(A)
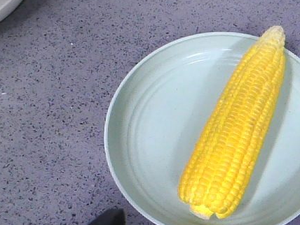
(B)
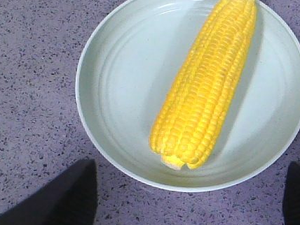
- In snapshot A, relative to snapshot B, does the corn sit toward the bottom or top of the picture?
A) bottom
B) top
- A) bottom
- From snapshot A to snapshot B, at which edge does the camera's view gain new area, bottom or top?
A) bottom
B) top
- A) bottom
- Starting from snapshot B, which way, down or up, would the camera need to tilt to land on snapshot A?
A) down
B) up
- B) up
